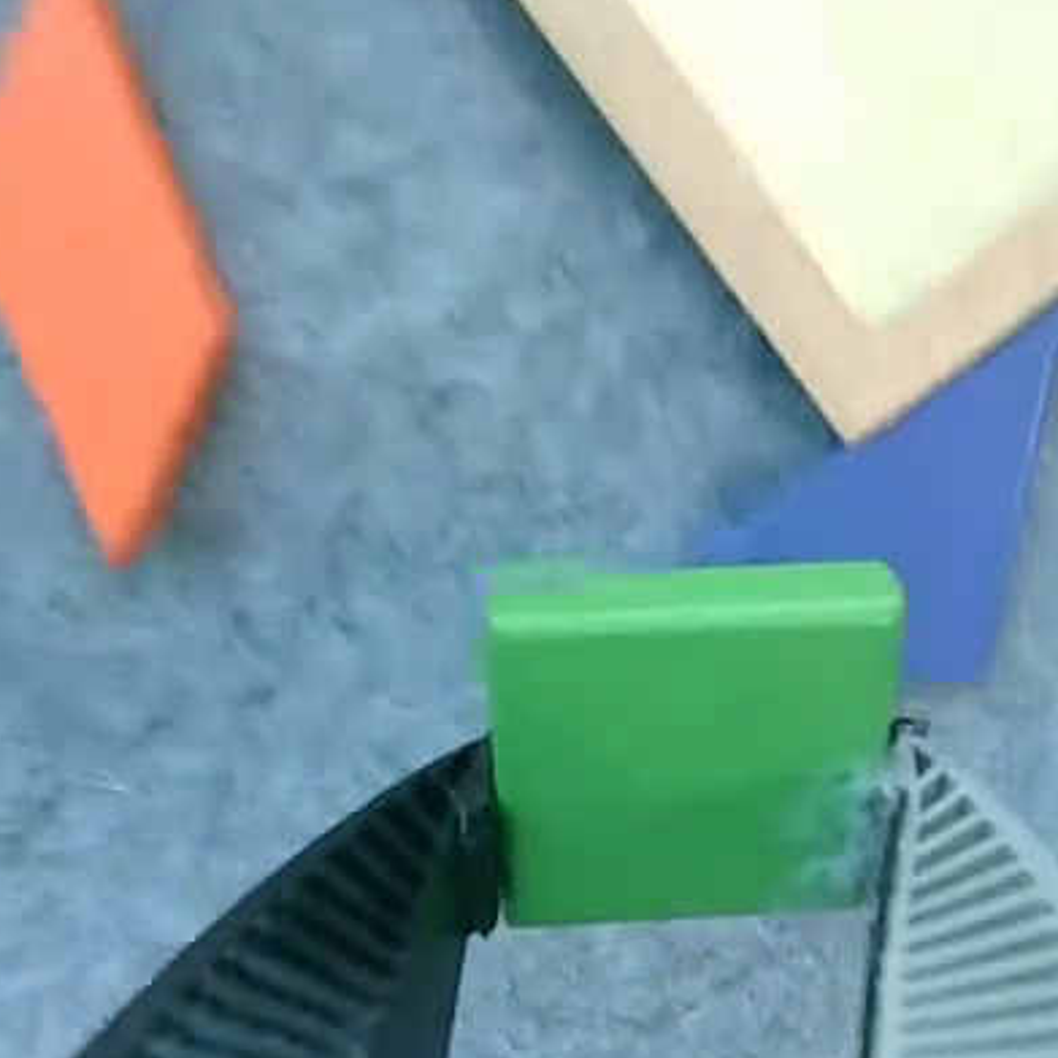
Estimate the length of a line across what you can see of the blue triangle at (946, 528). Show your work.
Actual size ≈ 2.8 cm
Opposite edges: (882, 431), (1003, 614)
Apparent size = √((1003 − 882)² + (614 − 431)²) = 219 px
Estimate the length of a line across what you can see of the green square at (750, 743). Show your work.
Actual size ≈ 3.8 cm
Opposite edges: (495, 747), (892, 741)
Apparent size = √((892 − 495)² + (747 − 741)²) = 397 px
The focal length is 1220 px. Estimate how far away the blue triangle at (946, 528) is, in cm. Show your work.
Depth = focal length × actual size / apparent size = 1220 × 2.8 / 219 = 15.6 cm
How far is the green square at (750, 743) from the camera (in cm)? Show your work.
Depth = focal length × actual size / apparent size = 1220 × 3.8 / 397 = 11.7 cm
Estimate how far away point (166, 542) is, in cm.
17.1
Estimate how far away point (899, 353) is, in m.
0.149
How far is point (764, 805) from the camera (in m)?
0.119
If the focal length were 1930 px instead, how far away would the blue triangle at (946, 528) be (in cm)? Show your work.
Depth = focal length × actual size / apparent size = 1930 × 2.8 / 219 = 24.7 cm
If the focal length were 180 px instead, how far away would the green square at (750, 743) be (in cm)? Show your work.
Depth = focal length × actual size / apparent size = 180 × 3.8 / 397 = 1.7 cm
